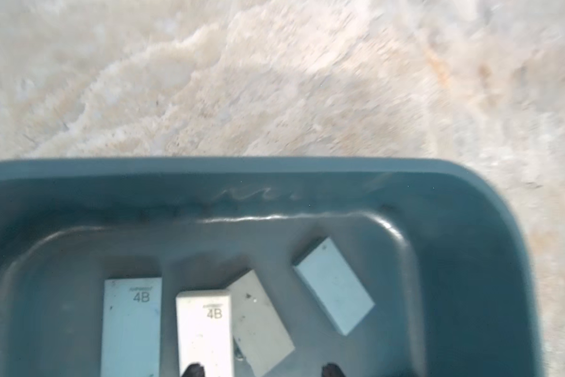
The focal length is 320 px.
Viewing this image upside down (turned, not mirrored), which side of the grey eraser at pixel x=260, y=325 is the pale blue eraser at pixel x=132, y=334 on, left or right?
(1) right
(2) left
(1) right

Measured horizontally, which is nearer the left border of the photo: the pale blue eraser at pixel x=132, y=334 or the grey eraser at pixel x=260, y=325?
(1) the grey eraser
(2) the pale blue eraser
(2) the pale blue eraser

